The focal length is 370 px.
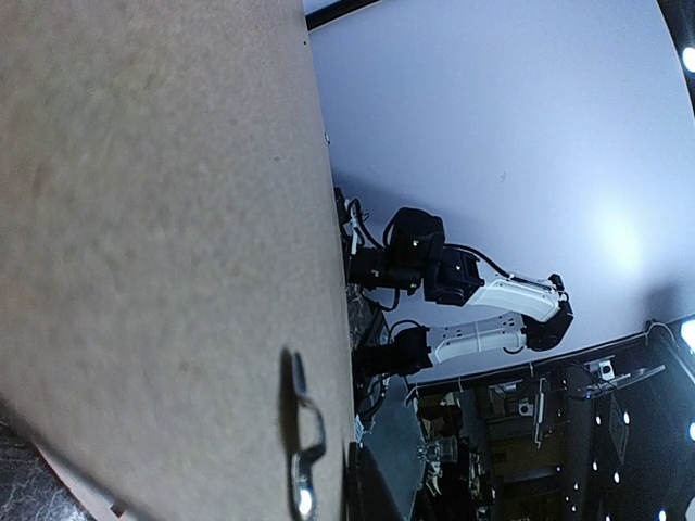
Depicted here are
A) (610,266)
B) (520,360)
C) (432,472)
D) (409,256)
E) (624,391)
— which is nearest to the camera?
(409,256)

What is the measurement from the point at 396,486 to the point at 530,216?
2.348 ft

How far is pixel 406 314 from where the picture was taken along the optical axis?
949 mm

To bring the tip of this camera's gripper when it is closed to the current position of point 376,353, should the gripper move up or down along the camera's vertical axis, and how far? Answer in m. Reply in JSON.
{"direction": "down", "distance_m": 0.141}

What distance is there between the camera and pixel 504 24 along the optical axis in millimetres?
668

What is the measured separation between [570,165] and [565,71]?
221mm

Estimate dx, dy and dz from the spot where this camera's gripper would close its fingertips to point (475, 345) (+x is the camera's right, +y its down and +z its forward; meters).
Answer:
(0.261, 0.107, 0.580)

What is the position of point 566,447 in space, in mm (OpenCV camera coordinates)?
(3082, 2506, 3947)

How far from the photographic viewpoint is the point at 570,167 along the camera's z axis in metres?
0.726

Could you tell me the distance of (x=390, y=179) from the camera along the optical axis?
2.844 feet

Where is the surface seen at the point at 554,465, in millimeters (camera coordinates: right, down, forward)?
(3049, 2861, 4102)

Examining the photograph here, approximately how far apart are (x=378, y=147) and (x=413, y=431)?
2.539 ft

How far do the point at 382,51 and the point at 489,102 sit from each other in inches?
10.74

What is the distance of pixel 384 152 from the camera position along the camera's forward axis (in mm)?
850

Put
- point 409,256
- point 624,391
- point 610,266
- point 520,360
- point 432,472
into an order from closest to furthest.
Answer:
point 409,256
point 624,391
point 610,266
point 520,360
point 432,472

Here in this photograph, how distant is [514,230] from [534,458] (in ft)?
15.682

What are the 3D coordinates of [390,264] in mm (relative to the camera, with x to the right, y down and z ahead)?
(75, 3, 530)

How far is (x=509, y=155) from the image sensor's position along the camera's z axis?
76.4 cm

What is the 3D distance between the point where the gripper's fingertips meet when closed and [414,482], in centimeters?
100.0

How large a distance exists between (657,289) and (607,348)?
213mm

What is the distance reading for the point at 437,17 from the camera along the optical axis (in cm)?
71.0

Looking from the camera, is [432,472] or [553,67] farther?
[432,472]

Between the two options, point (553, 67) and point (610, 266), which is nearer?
point (553, 67)

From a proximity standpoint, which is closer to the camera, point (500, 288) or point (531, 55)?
point (500, 288)

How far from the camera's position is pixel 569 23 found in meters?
0.614

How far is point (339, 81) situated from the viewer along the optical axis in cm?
82.9
